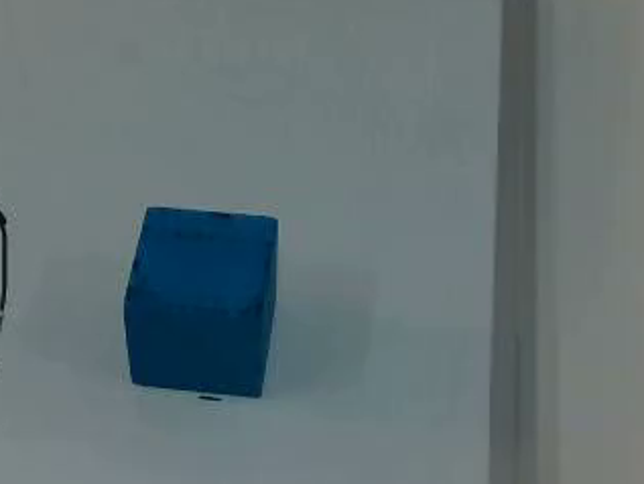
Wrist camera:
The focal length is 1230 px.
Identify the direction, left or right, in which the blue cube seen at (202, 285) must move to be horizontally centred in the picture.
(A) left
(B) right
=> B
Is the 10 centimeters opening of the gripper wide enough for the blue cube seen at (202, 285)?
(A) Yes
(B) No
=> A
